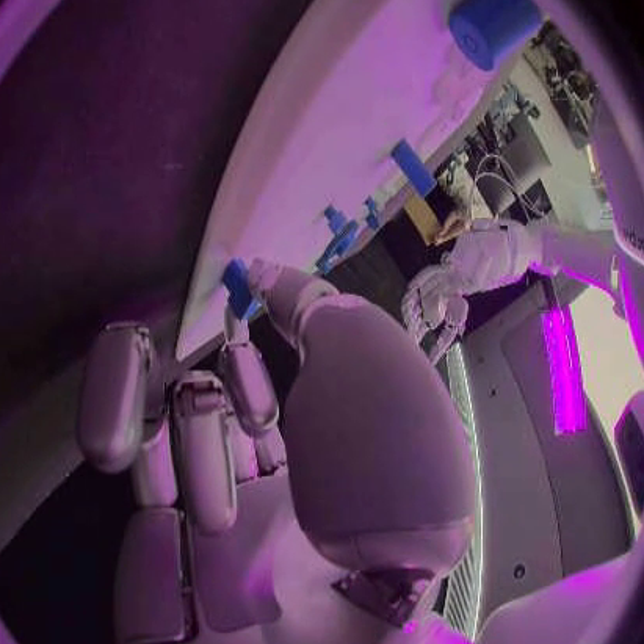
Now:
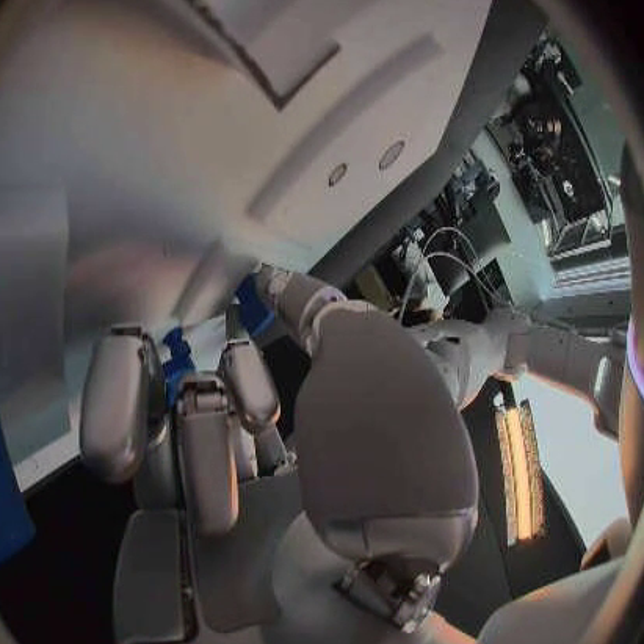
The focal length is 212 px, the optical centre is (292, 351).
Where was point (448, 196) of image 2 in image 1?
[488, 122]
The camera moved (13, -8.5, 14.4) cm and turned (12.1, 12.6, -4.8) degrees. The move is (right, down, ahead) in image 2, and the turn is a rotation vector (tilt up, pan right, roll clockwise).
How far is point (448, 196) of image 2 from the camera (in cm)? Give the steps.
Match in image 1: (488, 122)
Lens distortion: too large to triangulate
Depth ≈ 45.0 cm
